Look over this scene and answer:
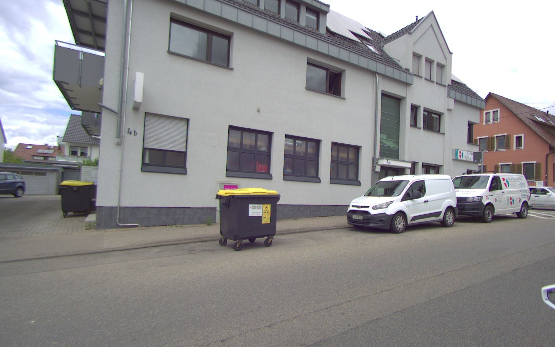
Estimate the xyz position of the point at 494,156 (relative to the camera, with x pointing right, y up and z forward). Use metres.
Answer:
(21.22, 1.85, 28.07)

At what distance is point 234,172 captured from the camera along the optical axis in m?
10.4

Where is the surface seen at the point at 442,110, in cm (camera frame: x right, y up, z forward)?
(974, 374, 1696)

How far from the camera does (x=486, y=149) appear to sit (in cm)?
2878

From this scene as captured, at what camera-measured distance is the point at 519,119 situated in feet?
85.6

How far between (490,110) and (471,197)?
2332 cm

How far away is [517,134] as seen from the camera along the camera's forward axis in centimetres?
2645

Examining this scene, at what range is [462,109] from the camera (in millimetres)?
18149

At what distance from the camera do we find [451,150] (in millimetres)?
17392

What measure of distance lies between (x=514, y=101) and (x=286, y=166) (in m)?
32.0

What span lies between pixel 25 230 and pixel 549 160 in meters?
35.1

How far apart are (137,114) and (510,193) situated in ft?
49.3

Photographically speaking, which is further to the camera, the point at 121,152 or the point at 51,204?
the point at 51,204

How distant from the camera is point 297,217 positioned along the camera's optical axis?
11212mm

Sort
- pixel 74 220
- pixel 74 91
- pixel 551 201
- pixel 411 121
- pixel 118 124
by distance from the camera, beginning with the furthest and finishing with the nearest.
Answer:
pixel 551 201 → pixel 411 121 → pixel 74 91 → pixel 74 220 → pixel 118 124

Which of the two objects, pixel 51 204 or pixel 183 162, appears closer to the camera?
pixel 183 162

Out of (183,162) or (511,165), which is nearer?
(183,162)

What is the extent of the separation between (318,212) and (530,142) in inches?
983

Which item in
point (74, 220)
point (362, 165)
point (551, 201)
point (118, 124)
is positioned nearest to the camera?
point (118, 124)

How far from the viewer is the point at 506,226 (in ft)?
30.4

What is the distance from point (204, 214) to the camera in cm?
988

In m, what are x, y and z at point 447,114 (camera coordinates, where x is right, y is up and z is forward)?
(10.22, 3.58, 17.31)

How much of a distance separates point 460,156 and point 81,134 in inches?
1684
